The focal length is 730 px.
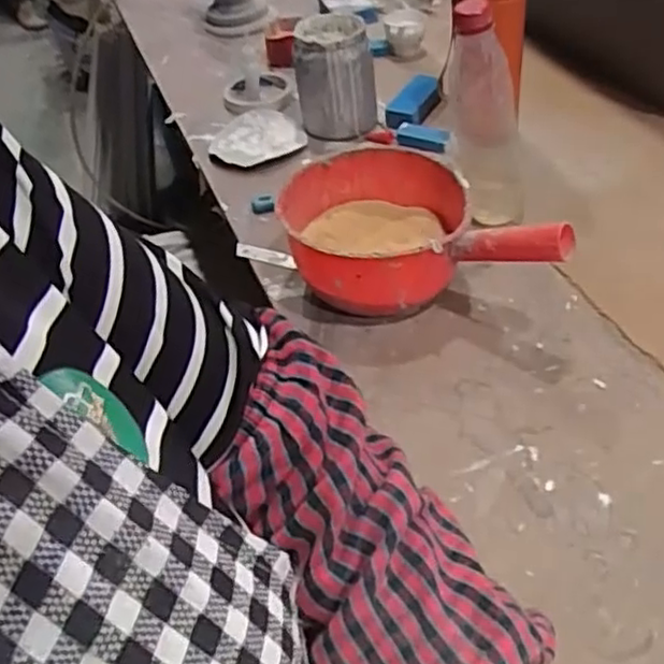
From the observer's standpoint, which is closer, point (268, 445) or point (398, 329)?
point (268, 445)

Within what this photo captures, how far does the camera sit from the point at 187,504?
21.3cm

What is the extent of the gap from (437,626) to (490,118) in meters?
0.490

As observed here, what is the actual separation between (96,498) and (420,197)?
55.7 centimetres

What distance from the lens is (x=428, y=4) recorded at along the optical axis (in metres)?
1.138

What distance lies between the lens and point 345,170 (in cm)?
70.9

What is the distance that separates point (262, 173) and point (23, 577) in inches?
26.68

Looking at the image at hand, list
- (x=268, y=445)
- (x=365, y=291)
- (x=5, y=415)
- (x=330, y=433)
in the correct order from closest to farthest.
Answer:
(x=5, y=415) → (x=268, y=445) → (x=330, y=433) → (x=365, y=291)

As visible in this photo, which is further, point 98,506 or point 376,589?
point 376,589

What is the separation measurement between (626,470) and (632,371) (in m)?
0.094

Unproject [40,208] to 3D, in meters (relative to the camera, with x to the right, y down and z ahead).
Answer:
(-0.091, -0.039, 0.232)

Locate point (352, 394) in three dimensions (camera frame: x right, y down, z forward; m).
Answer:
(0.010, 0.029, 0.336)

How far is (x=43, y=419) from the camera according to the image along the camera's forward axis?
0.626 feet

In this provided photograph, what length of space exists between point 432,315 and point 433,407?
0.106 m

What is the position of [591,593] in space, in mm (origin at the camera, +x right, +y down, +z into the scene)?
(163, 164, 456)

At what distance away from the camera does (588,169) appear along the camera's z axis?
2.521ft

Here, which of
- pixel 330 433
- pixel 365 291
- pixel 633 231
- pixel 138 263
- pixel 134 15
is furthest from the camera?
pixel 134 15

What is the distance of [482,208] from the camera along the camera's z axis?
0.714 meters

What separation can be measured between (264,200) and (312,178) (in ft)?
0.360

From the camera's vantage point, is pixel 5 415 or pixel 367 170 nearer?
pixel 5 415

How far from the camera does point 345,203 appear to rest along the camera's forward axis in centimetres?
72.2

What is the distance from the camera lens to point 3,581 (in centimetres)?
17.5

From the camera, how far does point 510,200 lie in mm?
706
